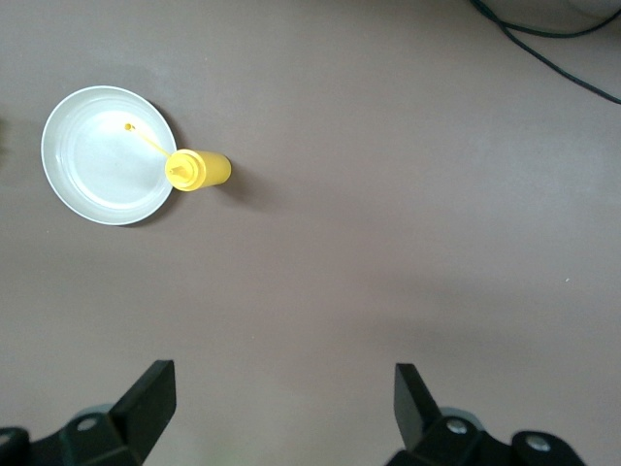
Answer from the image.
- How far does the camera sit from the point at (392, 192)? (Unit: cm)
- 56.8 cm
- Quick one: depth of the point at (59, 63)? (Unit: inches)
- 21.4 in
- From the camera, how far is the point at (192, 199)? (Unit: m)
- 0.574 m
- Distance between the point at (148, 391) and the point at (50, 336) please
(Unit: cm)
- 63.1 cm
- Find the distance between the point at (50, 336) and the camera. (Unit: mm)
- 617 mm
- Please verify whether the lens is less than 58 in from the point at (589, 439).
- yes
